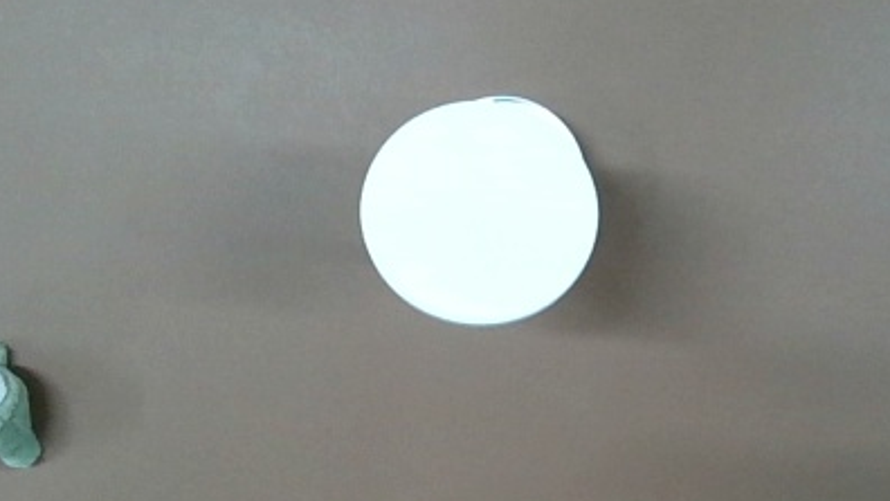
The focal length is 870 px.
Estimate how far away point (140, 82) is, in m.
0.637
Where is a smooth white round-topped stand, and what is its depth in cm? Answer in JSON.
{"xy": [479, 196], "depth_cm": 41.9}
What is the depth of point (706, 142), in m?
0.632
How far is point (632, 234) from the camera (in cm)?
64.5
